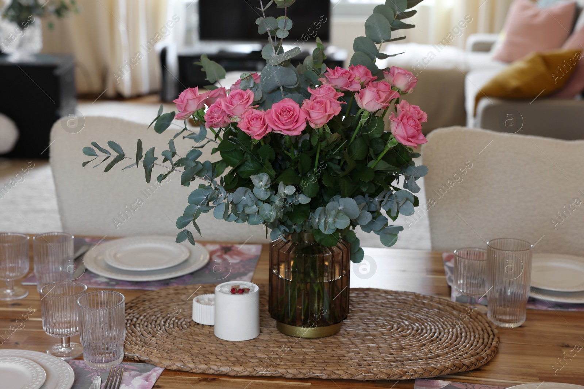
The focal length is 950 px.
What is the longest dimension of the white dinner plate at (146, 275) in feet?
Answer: 0.8 ft.
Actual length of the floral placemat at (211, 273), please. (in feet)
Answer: 1.6 ft.
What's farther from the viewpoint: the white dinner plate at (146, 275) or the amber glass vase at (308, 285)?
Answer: The white dinner plate.
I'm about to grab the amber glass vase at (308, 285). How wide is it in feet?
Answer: 0.5 ft.
